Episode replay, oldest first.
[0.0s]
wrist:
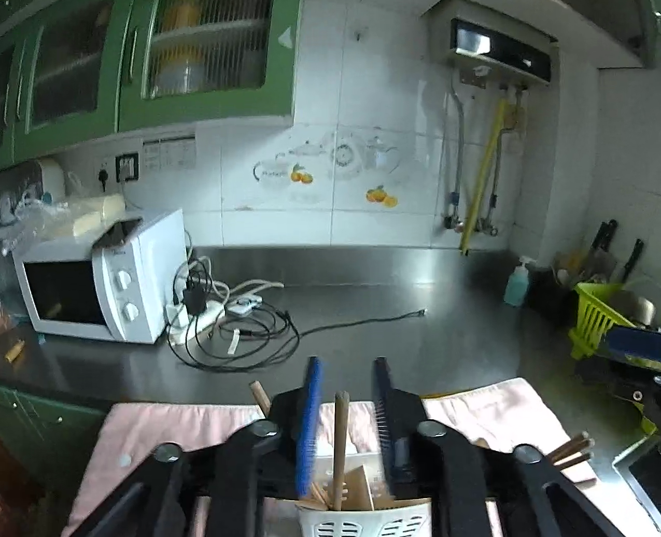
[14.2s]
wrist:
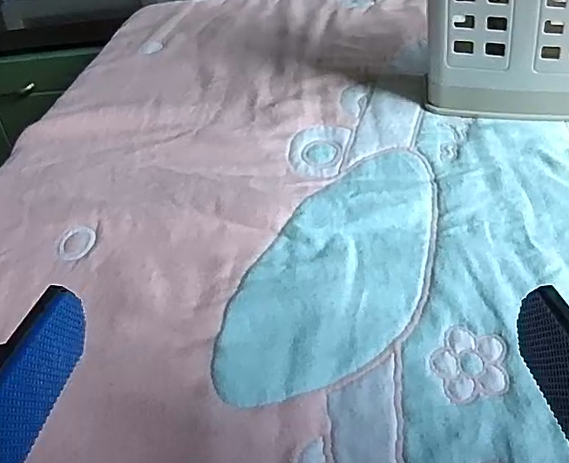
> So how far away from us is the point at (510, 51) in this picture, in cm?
32.3
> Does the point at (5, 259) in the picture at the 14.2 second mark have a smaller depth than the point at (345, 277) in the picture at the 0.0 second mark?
Yes
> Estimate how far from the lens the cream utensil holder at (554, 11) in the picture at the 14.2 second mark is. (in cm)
29.3
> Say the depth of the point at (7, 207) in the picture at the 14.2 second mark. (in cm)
34.9
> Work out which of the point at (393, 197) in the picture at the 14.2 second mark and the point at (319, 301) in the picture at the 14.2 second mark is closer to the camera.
point at (319, 301) in the picture at the 14.2 second mark
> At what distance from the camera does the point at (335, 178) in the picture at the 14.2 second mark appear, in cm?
33.6
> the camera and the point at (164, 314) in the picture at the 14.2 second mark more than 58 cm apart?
No
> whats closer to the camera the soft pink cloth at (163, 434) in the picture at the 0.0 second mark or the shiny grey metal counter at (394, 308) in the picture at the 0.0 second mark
soft pink cloth
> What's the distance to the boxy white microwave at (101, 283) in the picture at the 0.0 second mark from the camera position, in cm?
54.1
